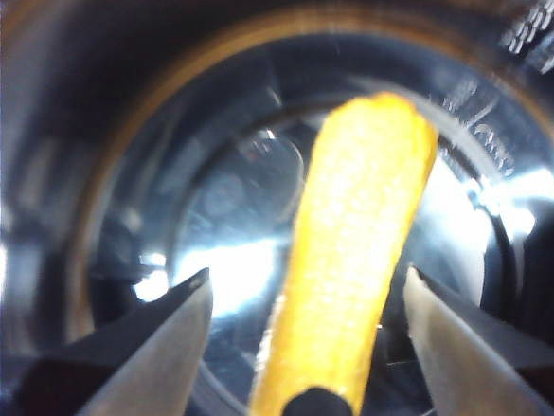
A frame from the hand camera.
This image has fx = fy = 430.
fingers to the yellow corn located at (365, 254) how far About 0.9 inches.
